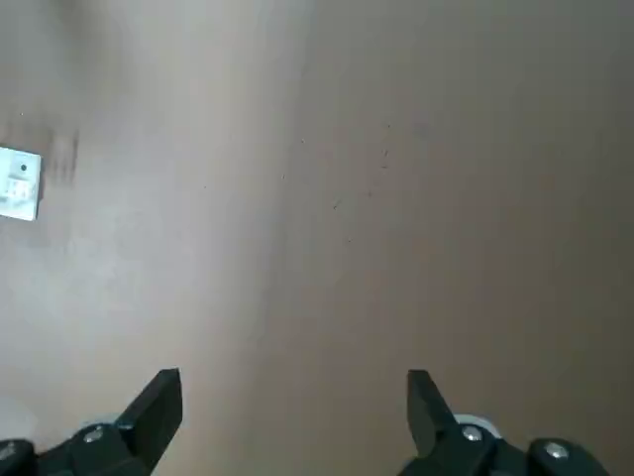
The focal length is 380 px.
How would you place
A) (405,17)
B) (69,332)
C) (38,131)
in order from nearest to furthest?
(405,17)
(38,131)
(69,332)

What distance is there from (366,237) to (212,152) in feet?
0.830

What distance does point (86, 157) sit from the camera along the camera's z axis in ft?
1.841

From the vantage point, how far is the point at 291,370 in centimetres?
58.7

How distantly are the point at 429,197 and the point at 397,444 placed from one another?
0.383 m

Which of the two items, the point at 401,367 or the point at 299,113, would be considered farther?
the point at 401,367

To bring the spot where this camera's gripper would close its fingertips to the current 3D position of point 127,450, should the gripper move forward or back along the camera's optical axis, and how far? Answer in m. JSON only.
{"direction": "back", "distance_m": 0.067}

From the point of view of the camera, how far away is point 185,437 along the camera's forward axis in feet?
2.003

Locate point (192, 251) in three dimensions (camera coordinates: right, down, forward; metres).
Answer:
(-0.187, 0.017, 0.571)

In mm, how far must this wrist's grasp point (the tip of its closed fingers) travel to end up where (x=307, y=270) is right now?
410

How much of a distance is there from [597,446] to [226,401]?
569 mm

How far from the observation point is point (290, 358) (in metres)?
0.584

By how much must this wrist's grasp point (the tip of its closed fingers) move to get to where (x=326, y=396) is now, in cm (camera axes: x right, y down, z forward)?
(2.1, 18.6, 43.4)

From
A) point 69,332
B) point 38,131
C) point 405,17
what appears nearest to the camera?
point 405,17

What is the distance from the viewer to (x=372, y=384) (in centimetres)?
58.3

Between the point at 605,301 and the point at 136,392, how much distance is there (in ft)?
2.369

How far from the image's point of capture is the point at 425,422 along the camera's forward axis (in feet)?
0.373

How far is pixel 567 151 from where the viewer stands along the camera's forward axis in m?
0.525

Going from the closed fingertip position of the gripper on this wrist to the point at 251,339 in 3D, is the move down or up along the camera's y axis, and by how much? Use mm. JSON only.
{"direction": "down", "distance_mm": 98}

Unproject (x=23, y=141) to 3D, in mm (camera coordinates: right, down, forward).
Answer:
(-436, -145, 563)

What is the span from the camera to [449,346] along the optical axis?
56.9 cm

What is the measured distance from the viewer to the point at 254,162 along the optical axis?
550 millimetres

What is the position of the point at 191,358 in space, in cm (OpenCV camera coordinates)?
(-19.6, 18.4, 59.3)

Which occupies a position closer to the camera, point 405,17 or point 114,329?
point 405,17

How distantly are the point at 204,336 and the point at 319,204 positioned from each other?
268mm

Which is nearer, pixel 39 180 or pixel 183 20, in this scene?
pixel 183 20

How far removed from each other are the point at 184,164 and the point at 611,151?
0.598m
